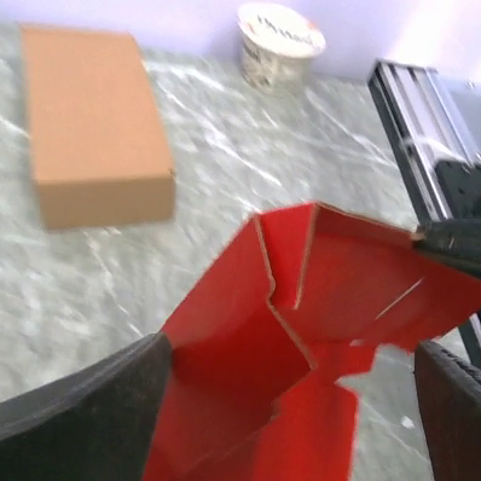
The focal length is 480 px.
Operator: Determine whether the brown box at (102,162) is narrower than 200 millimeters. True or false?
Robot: True
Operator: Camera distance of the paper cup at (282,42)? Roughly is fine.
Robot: 481 millimeters
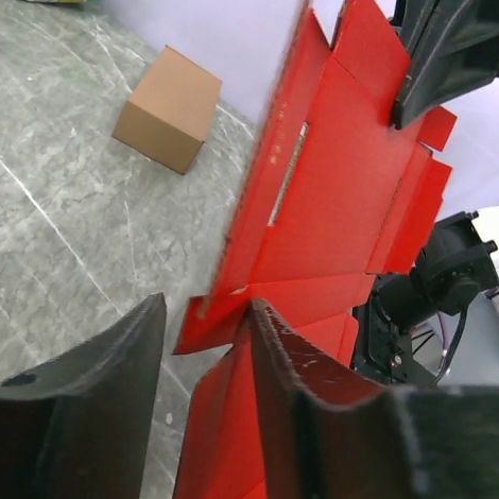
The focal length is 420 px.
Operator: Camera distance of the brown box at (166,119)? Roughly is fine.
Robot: 448 millimeters
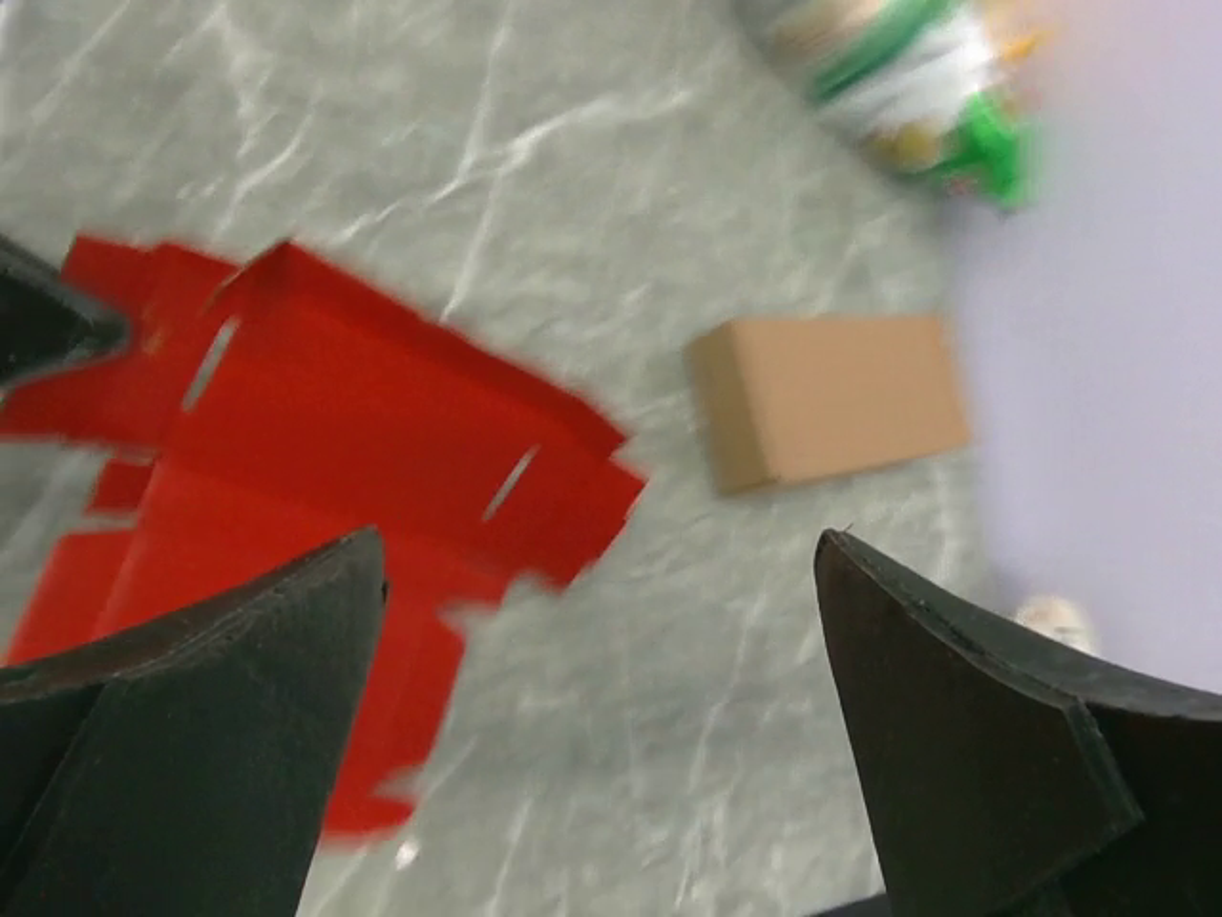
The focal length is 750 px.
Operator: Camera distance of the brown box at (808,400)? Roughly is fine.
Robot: 426 millimeters
